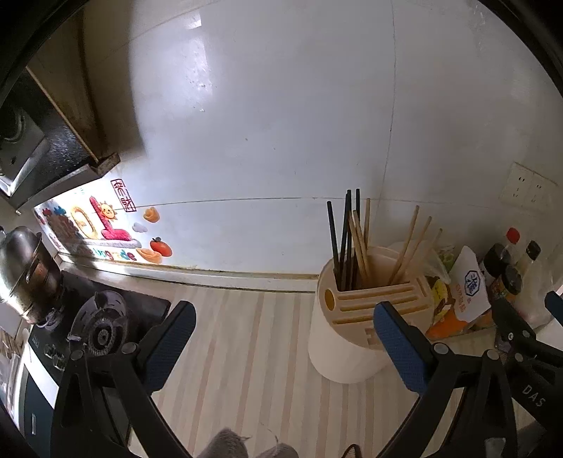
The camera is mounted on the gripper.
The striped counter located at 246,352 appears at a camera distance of 35 centimetres.
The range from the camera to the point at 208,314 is 41 centimetres.
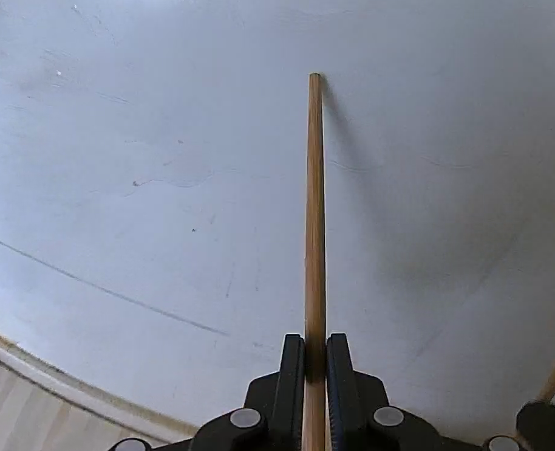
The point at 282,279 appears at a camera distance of 19 centimetres.
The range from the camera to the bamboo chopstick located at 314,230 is 12 centimetres.
